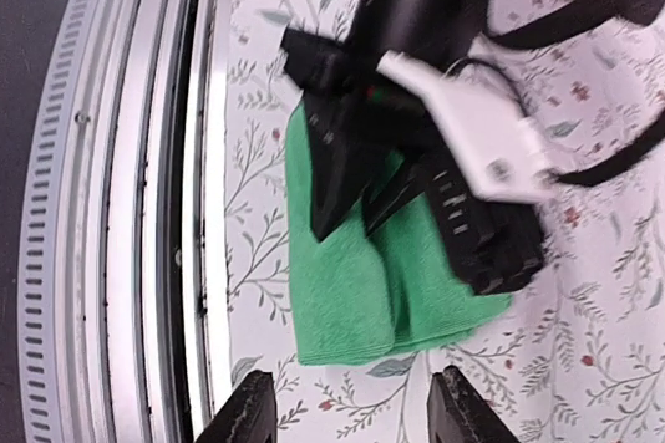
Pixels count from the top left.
Relative to where the hand is now, is the green towel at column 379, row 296 left or right?
=> Looks like right.
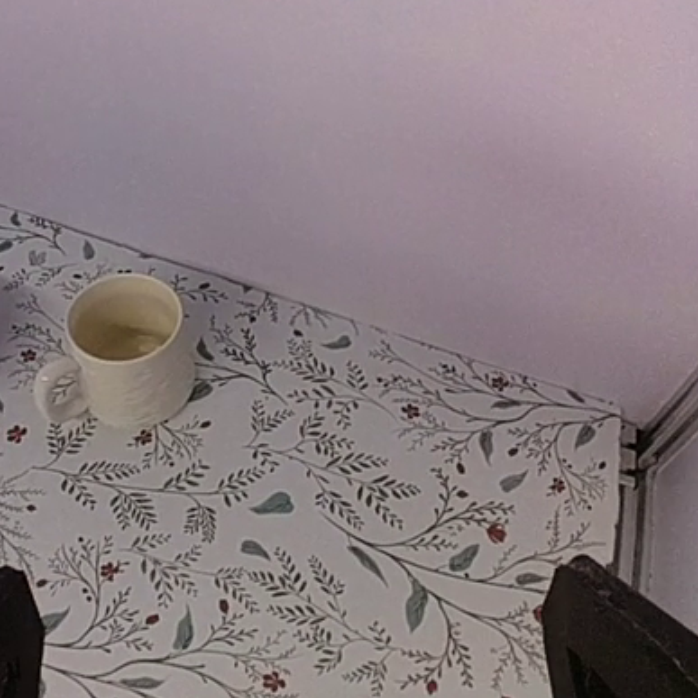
Relative to where the hand is now, is the cream ribbed mug left or right?
=> Looks like left.
